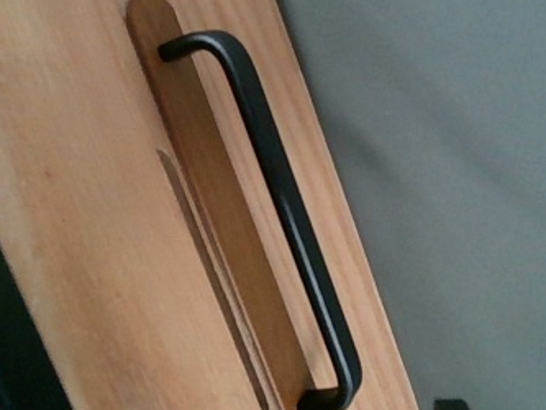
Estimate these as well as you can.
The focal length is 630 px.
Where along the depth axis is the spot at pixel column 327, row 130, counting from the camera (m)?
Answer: 0.383
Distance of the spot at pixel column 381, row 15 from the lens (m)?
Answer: 0.346
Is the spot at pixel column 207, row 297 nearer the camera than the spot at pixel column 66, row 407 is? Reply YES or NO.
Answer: NO
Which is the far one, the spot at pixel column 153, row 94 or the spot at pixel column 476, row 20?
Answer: spot at pixel column 476, row 20
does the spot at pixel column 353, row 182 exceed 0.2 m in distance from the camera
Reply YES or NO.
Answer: YES
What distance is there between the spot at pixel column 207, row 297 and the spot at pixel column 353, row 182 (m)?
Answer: 0.190
